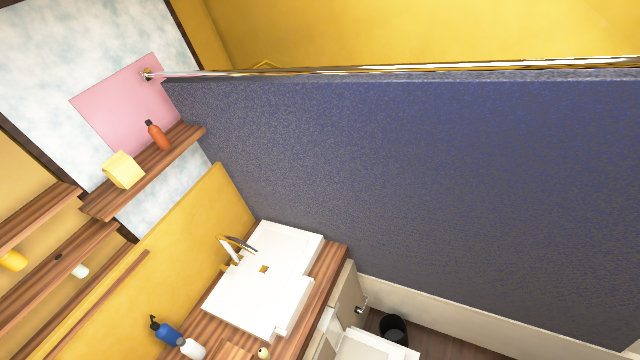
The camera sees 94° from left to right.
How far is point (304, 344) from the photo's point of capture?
4.541 ft

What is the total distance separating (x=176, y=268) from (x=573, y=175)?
5.380ft

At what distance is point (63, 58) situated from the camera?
1152 mm

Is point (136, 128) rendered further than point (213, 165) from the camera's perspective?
No

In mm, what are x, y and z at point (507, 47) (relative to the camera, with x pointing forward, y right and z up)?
(1209, 753, 532)

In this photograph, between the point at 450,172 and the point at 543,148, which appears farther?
the point at 450,172

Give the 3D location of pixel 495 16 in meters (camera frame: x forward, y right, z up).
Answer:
(1.155, 0.673, 0.627)

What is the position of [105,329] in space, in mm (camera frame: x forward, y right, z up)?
(1245, -887, -618)

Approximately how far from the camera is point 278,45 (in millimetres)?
1671

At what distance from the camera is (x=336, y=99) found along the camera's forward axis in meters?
1.016

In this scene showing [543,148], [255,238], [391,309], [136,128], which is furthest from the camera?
[391,309]

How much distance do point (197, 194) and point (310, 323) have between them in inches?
33.58

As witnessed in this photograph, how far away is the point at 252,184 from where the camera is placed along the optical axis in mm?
1677

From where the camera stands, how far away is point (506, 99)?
78.0cm

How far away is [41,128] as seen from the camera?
1.125 metres

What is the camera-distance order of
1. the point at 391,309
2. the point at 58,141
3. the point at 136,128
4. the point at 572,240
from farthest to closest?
the point at 391,309, the point at 136,128, the point at 58,141, the point at 572,240

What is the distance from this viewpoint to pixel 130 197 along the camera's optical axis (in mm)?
1218

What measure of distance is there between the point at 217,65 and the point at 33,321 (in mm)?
1486

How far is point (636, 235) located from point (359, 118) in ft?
2.932

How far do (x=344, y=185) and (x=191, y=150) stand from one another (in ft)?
3.101

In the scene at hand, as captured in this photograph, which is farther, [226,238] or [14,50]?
[226,238]

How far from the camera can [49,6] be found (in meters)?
1.095

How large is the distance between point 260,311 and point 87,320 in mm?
687
